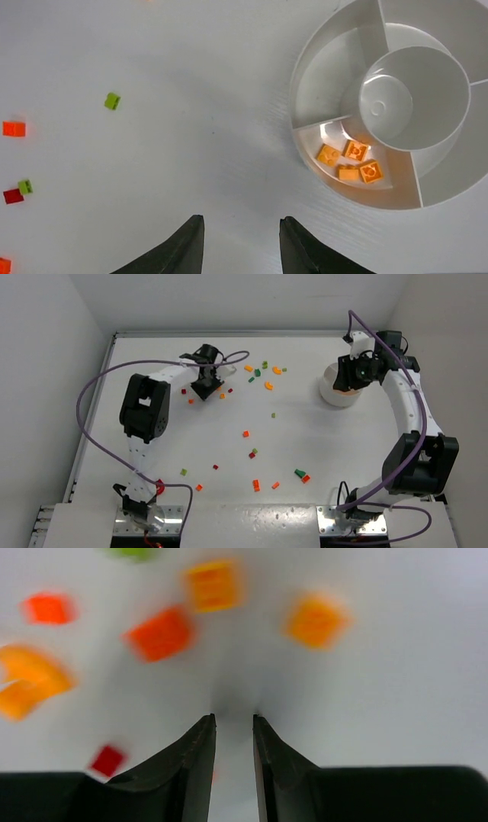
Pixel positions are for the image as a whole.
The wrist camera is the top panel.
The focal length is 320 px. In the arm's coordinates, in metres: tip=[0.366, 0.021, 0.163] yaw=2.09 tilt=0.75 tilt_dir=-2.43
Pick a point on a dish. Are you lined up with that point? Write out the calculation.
Dish: pixel (332, 54)
Going straight down, the gripper lands at: (275, 176)
Gap right in the image ≈ 0.053 m
Gap up in the image ≈ 0.110 m
Image right, in the arm's axes = (cos(yaw), sin(yaw)) = (cos(2.09), sin(2.09)) = (-0.496, 0.868)
Image up, in the arm's axes = (-sin(yaw), cos(yaw)) = (-0.868, -0.496)
Move = gap right × image right + gap up × image up = 0.053 × (-0.496, 0.868) + 0.110 × (-0.868, -0.496) = (-0.122, -0.009) m
New position = tip + move = (0.366, 0.021) + (-0.122, -0.009) = (0.244, 0.012) m
Distance to move = √((-0.122)² + (-0.009)²) = 0.122 m
Lined up (within 0.02 m)? 0.122 ≥ 0.02, so no
